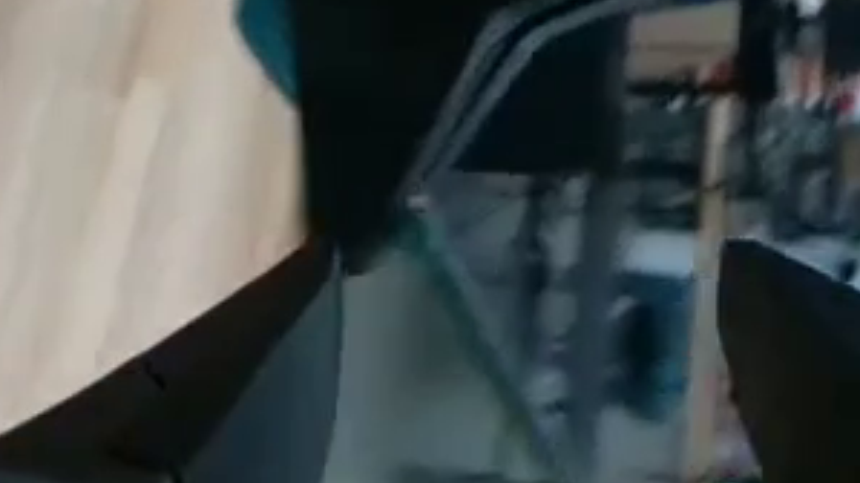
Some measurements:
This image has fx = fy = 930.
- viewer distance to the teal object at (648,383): 301.8 centimetres.
